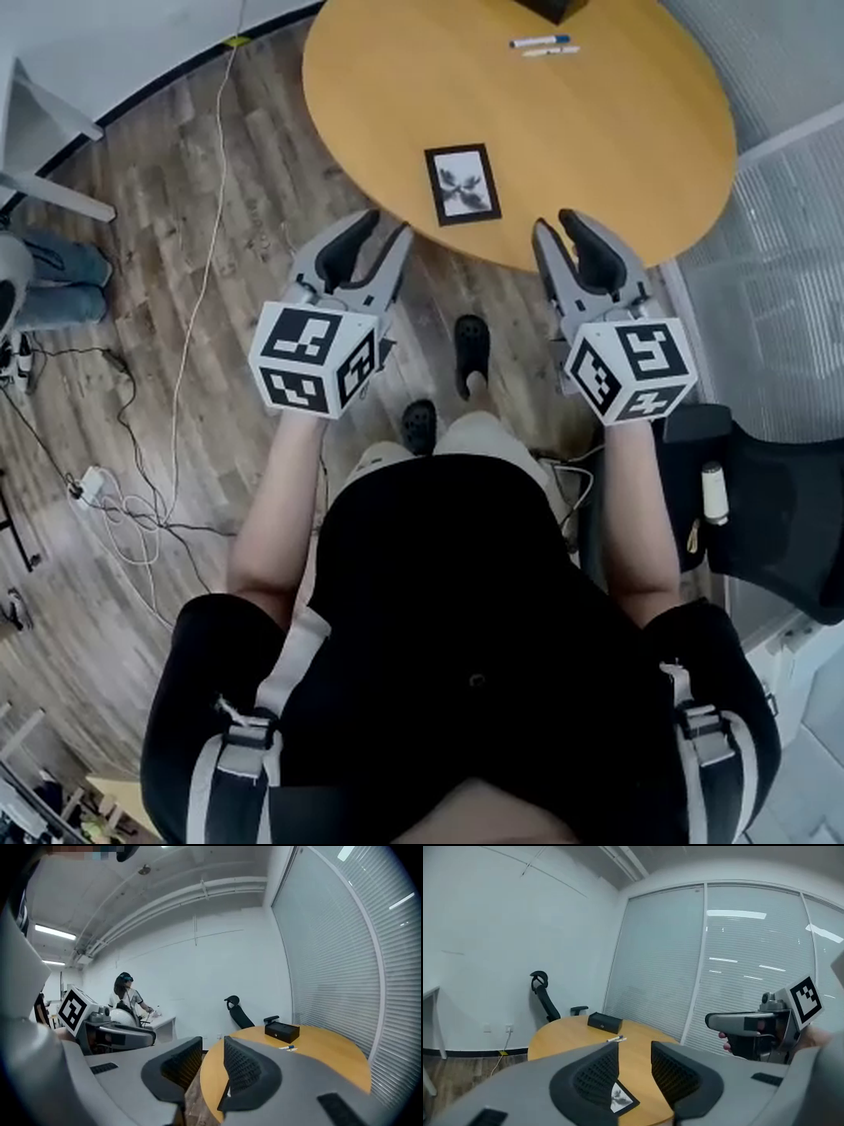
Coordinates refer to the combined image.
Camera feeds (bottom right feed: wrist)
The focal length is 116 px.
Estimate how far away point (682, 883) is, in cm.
114.0
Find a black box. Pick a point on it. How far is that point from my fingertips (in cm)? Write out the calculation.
Where the fingertips would meet: at (645, 1040), depth: about 11.0 cm
Black box: at (605, 1022), depth: about 87.8 cm
Ahead = object depth - fingertip depth = 87.8 - 11.0 = 76.8 cm
Right of the fingertips: about -26.1 cm
Down from the fingertips: about 22.7 cm
Straight-line distance = sqrt(ahead^2 + right^2 + down^2) = sqrt(76.8^2 + (-26.1)^2 + 22.7^2) = 84.2 cm
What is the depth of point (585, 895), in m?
1.338
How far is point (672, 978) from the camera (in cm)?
120.2
